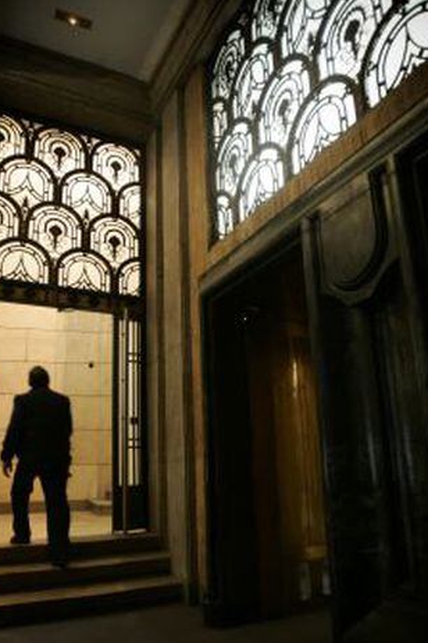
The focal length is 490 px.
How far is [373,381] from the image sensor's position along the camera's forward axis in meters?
2.45

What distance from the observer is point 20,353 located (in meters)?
8.36

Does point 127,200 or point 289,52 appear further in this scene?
point 127,200

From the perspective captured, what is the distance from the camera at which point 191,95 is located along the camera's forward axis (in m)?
5.30

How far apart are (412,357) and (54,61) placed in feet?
17.5

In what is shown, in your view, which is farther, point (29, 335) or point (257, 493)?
point (29, 335)

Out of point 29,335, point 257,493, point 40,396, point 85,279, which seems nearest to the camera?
point 257,493

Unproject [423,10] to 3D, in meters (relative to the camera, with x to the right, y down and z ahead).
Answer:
(1.09, -1.62, 2.71)

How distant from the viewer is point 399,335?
2.43 metres

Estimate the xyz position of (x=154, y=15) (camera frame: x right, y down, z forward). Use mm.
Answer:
(-625, -3193, 5368)

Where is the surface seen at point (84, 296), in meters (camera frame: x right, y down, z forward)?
(-1.41, -0.27, 5.28)

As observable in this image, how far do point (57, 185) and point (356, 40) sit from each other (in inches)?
139

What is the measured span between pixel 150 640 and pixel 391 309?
260 cm

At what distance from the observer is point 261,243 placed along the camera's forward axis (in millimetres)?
3462

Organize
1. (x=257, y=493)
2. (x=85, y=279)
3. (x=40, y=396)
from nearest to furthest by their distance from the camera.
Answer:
(x=257, y=493)
(x=40, y=396)
(x=85, y=279)

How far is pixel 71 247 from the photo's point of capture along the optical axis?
17.7ft

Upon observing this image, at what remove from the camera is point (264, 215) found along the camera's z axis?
3.55 m

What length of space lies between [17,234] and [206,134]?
221 cm

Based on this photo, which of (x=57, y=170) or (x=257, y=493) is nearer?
(x=257, y=493)

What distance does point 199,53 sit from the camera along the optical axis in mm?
5136

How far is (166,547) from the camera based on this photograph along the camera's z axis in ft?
15.1

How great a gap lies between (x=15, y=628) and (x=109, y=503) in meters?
4.07

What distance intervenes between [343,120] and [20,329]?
275 inches
